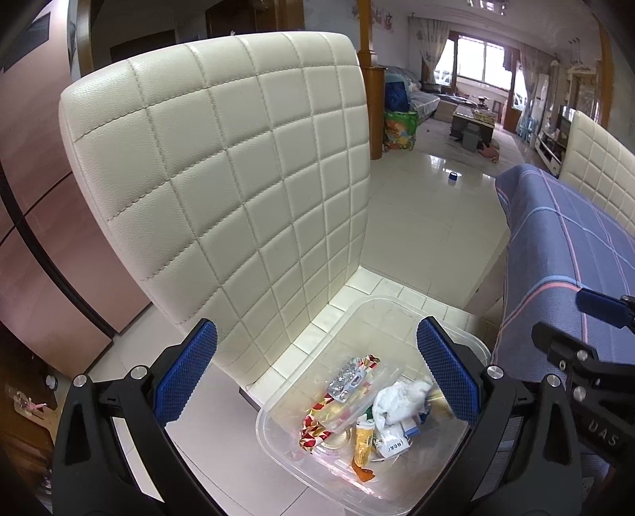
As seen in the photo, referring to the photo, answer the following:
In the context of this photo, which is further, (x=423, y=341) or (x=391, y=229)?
(x=391, y=229)

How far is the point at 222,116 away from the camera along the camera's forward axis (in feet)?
0.601

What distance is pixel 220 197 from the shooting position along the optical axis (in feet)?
0.690

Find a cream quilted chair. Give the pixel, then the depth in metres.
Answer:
[238, 178], 0.221 metres

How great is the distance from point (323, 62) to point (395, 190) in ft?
5.142

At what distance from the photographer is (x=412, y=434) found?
0.901 feet

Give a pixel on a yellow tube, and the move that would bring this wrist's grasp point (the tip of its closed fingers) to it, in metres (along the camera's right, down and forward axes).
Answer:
[363,440], offset (0.067, 0.230, 0.142)

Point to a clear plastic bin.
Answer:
(380, 299)

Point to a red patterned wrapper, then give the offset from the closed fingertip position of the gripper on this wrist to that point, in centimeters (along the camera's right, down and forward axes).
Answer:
[313, 425], offset (-0.4, 21.2, 16.4)

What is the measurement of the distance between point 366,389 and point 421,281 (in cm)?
89.0

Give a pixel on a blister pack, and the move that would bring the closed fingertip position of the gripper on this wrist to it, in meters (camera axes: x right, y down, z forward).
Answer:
(345, 384), offset (0.047, 0.168, 0.216)

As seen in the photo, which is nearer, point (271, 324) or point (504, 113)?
point (271, 324)

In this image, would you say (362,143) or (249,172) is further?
(362,143)

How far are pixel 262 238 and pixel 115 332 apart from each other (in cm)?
129.8

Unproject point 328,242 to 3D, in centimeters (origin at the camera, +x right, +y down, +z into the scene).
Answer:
(2.0, -2.1, 39.9)

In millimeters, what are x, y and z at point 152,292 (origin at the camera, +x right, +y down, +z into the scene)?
(-142, 32, 176)

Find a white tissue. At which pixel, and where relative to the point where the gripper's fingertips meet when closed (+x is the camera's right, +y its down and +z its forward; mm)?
[400, 398], offset (121, 171, 163)

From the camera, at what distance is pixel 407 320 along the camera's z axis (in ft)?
1.131

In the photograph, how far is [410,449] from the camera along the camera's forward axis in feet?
0.903

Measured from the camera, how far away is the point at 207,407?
0.731 metres

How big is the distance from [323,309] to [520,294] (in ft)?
1.248

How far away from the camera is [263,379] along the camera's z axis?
40.8 cm

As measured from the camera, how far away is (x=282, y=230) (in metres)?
0.301
